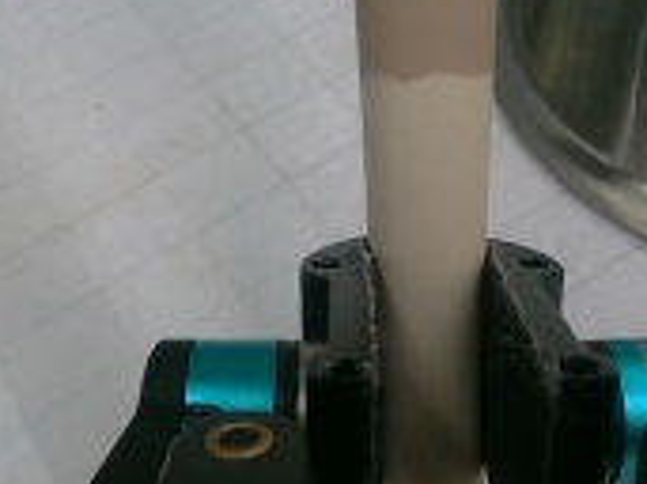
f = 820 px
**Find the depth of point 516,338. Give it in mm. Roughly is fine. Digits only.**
82

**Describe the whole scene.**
A black gripper with shiny teal parts is holding a pale beige rod-like object upright between its jaws. Behind it is a light grey surface marked with faint lines. Part of a shiny, rounded metal object shows at the upper right.

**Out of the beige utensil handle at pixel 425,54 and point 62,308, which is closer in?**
beige utensil handle at pixel 425,54

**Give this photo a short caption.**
Gripper holding a beige rod

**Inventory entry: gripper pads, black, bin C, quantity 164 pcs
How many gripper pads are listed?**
The entry lists 164 pieces.

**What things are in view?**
A black and teal gripper, a beige rod-like object, part of a rounded metal object and a light grey lined surface are in view.

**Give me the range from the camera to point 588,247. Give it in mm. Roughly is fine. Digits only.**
165

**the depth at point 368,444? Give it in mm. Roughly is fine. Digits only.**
72

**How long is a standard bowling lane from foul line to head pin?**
It is 60 feet, or about 18.3 metres.

